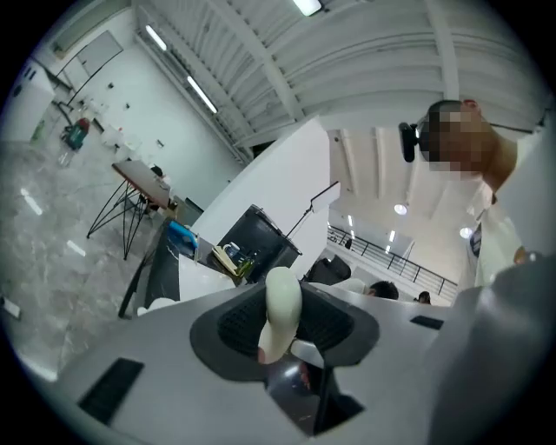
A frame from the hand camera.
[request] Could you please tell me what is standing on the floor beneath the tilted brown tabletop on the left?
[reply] Thin black metal legs are standing on the floor beneath the brown tabletop.
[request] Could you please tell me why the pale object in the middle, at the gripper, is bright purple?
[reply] The object at the gripper is not purple; it is a pale, whitish colour.
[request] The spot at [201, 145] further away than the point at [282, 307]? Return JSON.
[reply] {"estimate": true}
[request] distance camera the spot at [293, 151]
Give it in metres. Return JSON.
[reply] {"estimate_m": 1.42}
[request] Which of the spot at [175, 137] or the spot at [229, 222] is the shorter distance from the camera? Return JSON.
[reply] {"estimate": "spot at [229, 222]"}
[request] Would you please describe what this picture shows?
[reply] It is a fisheye view from a gripper holding a pale, rounded object in a large white-walled indoor space, with a table, a black container and a person with a blurred face on the right.
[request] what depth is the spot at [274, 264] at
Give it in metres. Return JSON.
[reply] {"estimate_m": 2.08}
